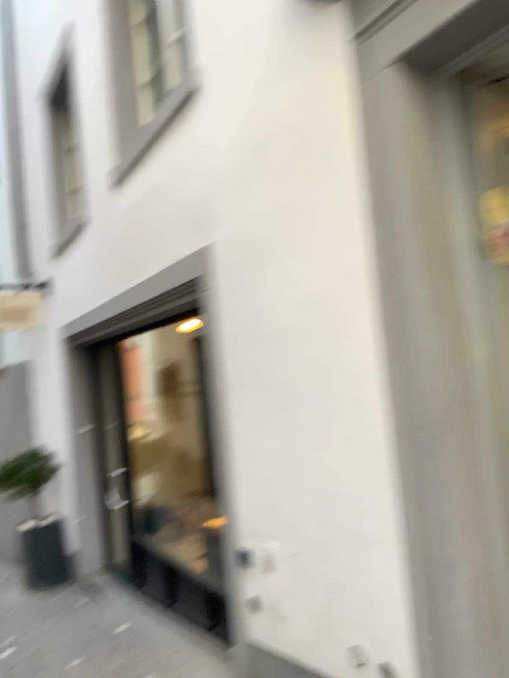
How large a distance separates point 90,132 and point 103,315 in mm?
1413

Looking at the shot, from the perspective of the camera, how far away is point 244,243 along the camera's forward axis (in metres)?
2.50

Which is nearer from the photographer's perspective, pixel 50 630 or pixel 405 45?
pixel 405 45

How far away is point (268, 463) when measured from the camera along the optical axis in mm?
2443

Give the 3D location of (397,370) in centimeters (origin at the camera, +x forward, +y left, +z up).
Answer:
(181, -46, -12)

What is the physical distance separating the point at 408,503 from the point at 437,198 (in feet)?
3.24

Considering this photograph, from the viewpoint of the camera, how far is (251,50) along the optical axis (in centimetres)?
236

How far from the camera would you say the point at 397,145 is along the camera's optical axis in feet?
5.94

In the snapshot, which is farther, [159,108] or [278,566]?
[159,108]

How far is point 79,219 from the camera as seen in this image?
15.6 ft

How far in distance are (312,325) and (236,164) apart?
0.87m

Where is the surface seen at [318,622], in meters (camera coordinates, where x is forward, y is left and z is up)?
(2.19, -0.25, -1.12)

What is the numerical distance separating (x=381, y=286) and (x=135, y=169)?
2301 millimetres

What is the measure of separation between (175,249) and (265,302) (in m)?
0.93

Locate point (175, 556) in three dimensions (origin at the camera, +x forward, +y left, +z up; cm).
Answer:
(446, 61, -176)

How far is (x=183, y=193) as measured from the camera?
9.86ft

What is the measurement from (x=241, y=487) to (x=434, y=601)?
1106 millimetres

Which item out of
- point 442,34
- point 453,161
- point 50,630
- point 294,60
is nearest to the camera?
point 442,34

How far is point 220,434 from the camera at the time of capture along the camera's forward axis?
2760 mm

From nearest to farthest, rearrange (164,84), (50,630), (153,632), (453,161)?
(453,161) → (164,84) → (153,632) → (50,630)

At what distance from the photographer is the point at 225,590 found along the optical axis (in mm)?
2850

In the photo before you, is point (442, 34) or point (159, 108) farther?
point (159, 108)

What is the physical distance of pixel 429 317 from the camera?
1787mm
